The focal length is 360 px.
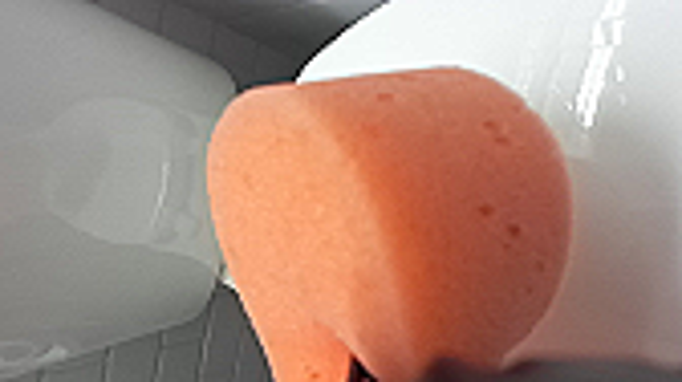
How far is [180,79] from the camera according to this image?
1.279 feet

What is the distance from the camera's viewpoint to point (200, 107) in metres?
0.40

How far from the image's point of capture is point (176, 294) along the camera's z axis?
42.8 cm

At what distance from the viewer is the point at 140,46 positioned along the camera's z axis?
0.36 metres

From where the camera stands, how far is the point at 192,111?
39.7cm

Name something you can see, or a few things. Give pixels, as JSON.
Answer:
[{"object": "sponge", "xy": [395, 205]}, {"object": "glossy white lid", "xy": [476, 42]}]

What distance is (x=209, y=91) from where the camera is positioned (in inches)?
16.23
